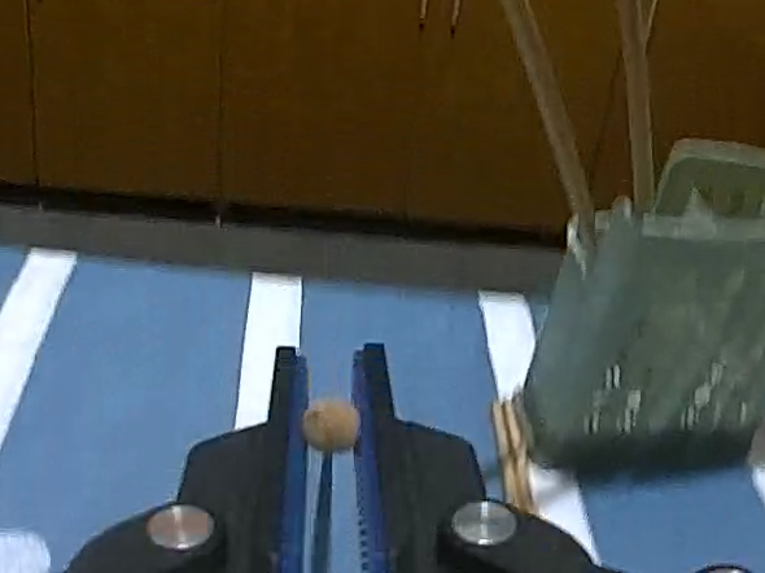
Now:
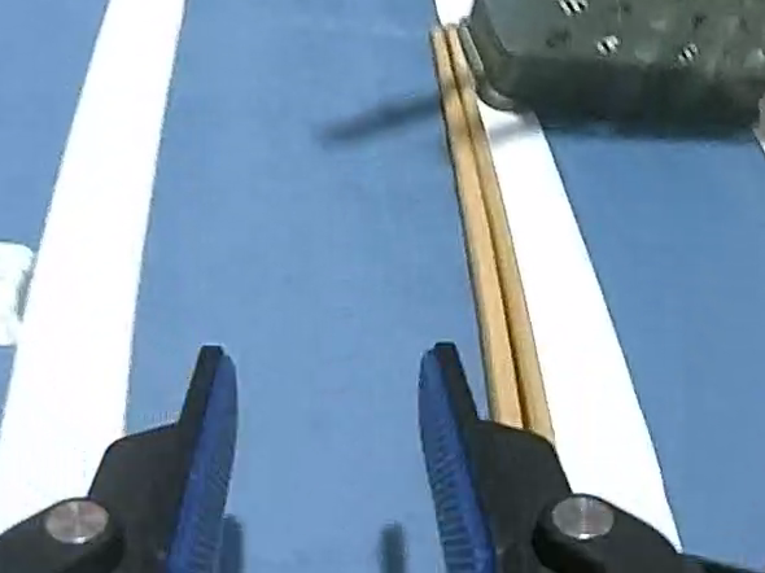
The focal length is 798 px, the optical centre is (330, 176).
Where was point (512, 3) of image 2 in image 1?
[556, 402]
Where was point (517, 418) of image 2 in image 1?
out of view
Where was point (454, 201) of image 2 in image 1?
hidden
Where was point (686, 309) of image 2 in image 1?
out of view
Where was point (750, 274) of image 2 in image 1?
out of view
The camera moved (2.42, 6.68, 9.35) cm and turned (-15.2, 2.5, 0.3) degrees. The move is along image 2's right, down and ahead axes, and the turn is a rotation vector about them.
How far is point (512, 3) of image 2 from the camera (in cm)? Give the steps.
Match in image 1: (556, 402)
Lens distortion: too large to triangulate
Estimated depth ~ 26.5 cm
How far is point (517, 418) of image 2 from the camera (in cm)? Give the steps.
Match in image 1: out of view, so can't triangulate
Estimated depth ~ 18.8 cm
